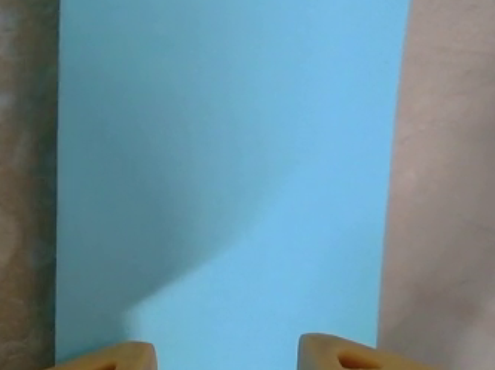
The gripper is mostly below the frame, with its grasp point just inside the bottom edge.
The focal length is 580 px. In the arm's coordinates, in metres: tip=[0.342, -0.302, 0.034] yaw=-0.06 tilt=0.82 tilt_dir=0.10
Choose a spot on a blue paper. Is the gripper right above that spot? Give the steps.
Blue paper: at (231, 63)
Going straight down, the gripper lands at: (195, 344)
Error right in the image ≈ 0.006 m
Error up in the image ≈ 0.047 m
Image right, in the arm's axes = (cos(yaw), sin(yaw)) = (cos(-0.06), sin(-0.06)) = (0.998, -0.060)
Image up, in the arm's axes = (-sin(yaw), cos(yaw)) = (0.060, 0.998)
Move = error right · image right + error up · image up = 0.006 · (0.998, -0.060) + 0.047 · (0.060, 0.998) = (0.009, 0.047) m
New position = tip + move = (0.342, -0.302) + (0.009, 0.047) = (0.351, -0.255) m
Distance to move = √(0.009² + 0.047²) = 0.048 m
Lined up (within 0.02 m)? 0.048 ≥ 0.02, so no
